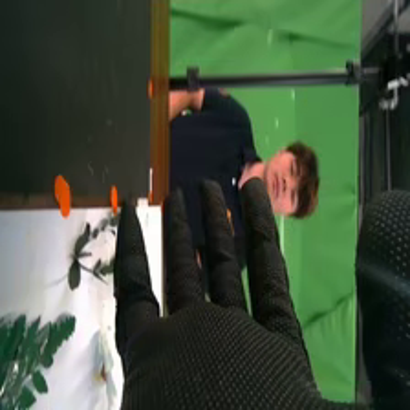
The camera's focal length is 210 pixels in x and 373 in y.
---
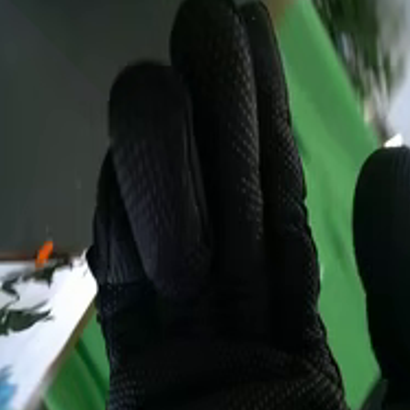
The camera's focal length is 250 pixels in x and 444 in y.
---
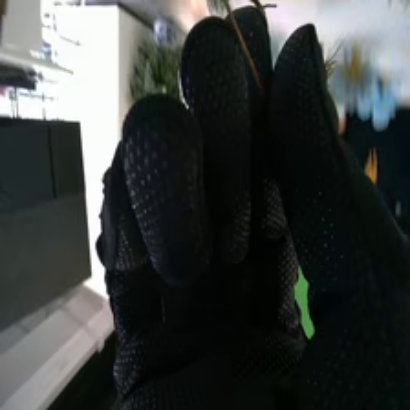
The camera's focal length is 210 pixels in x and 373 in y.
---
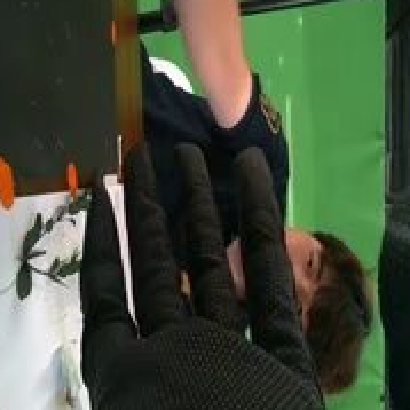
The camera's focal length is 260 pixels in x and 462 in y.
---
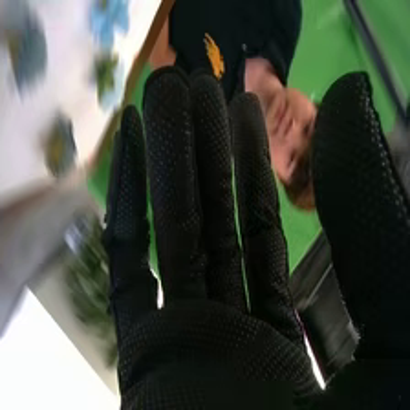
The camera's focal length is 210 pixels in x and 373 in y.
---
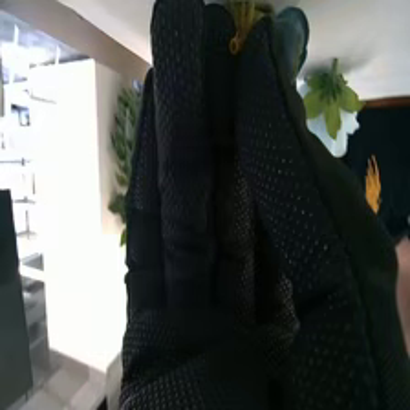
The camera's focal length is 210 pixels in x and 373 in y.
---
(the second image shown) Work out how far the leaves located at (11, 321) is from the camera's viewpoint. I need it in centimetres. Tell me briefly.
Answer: Roughly 27.2 centimetres from the viewpoint.
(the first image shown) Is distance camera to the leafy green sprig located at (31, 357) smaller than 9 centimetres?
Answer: no
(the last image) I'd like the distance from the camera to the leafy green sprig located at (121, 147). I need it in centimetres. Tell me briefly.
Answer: Looks like 250.2 centimetres.
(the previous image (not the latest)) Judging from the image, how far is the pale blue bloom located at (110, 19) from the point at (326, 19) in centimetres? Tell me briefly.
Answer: Best guess: 134.3 centimetres.
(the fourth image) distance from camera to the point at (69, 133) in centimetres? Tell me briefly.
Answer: That's 24.9 centimetres.
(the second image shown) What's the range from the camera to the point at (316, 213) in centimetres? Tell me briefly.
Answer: Close to 135.2 centimetres.
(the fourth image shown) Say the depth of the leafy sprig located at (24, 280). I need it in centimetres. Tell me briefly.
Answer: Roughly 18.5 centimetres from the viewpoint.
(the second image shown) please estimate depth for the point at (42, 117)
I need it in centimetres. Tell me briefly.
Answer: Somewhere near 16.3 centimetres.
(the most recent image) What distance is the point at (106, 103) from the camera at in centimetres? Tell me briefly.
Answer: It's roughly 241.0 centimetres from the lens.
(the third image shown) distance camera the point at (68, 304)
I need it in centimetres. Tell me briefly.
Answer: I'd say 289.7 centimetres.
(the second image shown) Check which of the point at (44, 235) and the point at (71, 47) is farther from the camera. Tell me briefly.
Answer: The farther one is the point at (44, 235).
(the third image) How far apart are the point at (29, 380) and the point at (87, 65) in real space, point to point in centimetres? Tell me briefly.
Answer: About 209.1 centimetres.
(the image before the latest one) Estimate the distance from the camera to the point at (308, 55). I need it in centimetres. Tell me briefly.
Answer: Approximately 121.9 centimetres.
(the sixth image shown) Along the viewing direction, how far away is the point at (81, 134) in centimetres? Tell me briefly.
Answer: Around 236.4 centimetres.
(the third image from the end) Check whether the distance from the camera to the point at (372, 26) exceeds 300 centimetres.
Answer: no
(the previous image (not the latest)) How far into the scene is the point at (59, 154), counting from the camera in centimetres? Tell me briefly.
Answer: Depth: 24.2 centimetres.
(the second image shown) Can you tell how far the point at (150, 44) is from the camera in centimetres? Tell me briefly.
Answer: The point at (150, 44) sits about 20.8 centimetres away.
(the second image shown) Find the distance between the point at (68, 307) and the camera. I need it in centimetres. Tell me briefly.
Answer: That's 38.8 centimetres.
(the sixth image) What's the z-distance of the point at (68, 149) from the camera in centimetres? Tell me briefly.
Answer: 241.2 centimetres or so.
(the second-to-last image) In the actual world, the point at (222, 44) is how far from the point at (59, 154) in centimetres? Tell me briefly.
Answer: About 43.6 centimetres apart.
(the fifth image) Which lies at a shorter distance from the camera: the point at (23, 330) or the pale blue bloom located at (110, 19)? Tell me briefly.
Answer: The pale blue bloom located at (110, 19), I think.
